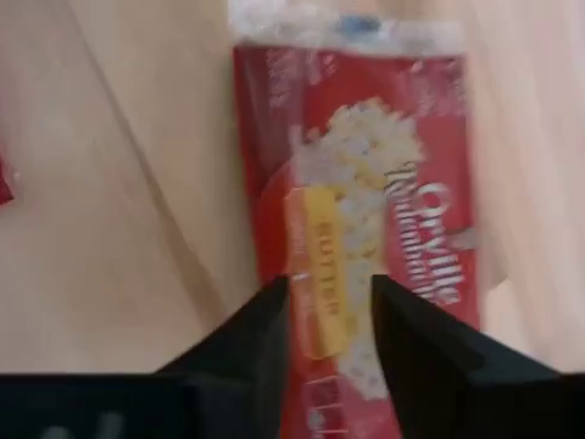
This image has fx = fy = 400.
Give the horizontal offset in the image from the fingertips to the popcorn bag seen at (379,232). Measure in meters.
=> 0.021 meters right
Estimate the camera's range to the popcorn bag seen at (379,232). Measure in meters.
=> about 0.148 meters
